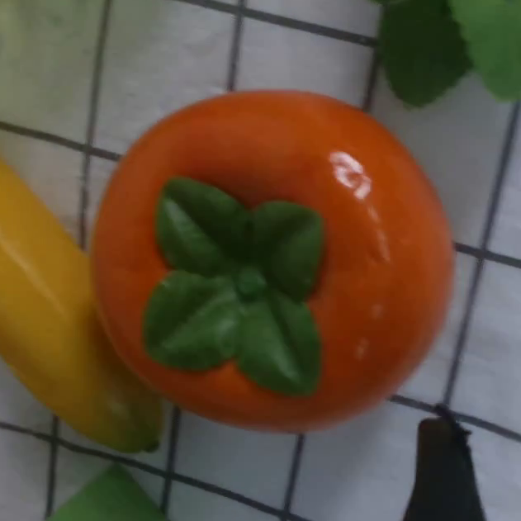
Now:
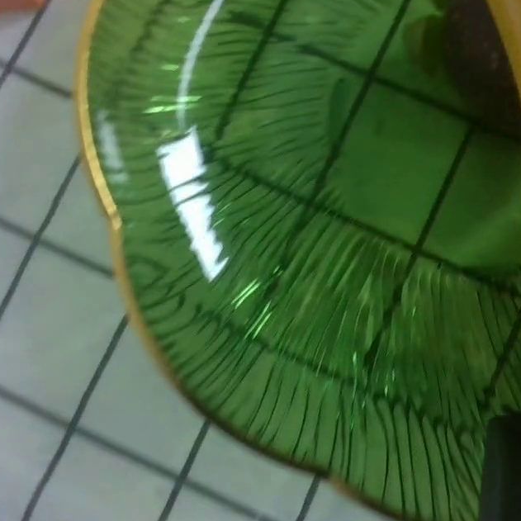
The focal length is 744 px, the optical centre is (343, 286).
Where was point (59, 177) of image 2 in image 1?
out of view
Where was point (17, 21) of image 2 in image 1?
out of view
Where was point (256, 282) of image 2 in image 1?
out of view
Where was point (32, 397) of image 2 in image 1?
out of view
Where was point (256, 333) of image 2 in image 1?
out of view
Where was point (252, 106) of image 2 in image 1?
out of view
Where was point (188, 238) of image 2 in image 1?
out of view
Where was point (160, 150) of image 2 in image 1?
out of view
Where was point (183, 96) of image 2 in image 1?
out of view
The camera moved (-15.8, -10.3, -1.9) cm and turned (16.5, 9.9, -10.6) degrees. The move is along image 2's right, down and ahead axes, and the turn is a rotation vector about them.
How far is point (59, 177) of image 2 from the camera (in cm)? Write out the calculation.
In image 1: out of view, so can't triangulate
Estimated depth ≈ 26.4 cm
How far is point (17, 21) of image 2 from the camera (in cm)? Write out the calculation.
In image 1: out of view, so can't triangulate
Estimated depth ≈ 27.5 cm
